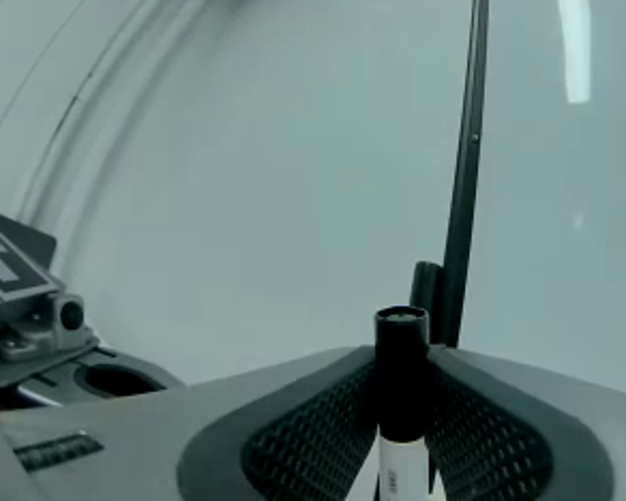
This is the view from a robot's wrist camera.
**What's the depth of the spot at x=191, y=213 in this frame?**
It's about 43.2 in away.

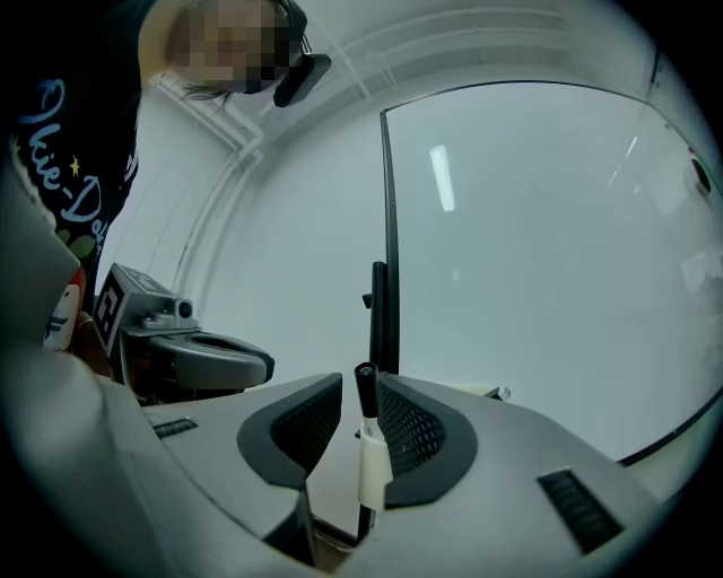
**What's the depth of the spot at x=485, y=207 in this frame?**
It's about 7.8 in away.

